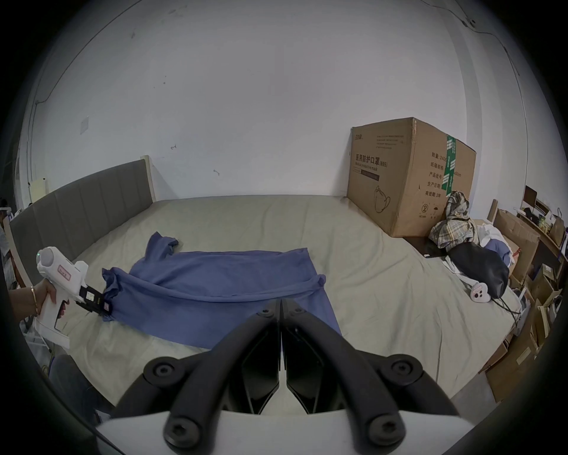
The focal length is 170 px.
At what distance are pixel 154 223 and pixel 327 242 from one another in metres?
0.837

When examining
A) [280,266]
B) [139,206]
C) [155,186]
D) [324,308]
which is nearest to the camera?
[324,308]

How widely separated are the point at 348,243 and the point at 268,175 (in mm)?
737

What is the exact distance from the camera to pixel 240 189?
3.685ft

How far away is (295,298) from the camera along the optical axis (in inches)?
13.92

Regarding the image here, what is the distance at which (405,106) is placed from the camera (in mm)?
823

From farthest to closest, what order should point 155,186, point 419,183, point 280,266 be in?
point 155,186 → point 419,183 → point 280,266

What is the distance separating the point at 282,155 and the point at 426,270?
0.997m

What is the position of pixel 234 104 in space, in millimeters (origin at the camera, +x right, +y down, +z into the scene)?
(-322, -793, 866)

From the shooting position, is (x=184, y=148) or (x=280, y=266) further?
(x=184, y=148)

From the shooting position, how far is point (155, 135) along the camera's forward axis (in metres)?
0.892

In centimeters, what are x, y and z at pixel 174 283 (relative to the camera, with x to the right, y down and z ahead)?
(-29.3, 14.6, 37.1)

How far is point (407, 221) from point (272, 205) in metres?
0.679

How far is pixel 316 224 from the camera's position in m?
0.701

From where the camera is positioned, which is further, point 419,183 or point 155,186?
point 155,186

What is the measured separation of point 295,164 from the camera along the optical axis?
41.82 inches

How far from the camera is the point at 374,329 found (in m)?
0.272

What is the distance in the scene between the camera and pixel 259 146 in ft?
3.287

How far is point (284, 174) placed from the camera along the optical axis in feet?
3.574

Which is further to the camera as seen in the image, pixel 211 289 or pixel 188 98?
pixel 188 98

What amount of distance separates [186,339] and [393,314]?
1.434ft

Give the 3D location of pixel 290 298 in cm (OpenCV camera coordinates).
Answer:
(1.5, 15.6, 35.5)

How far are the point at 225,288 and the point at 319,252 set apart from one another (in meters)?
0.298
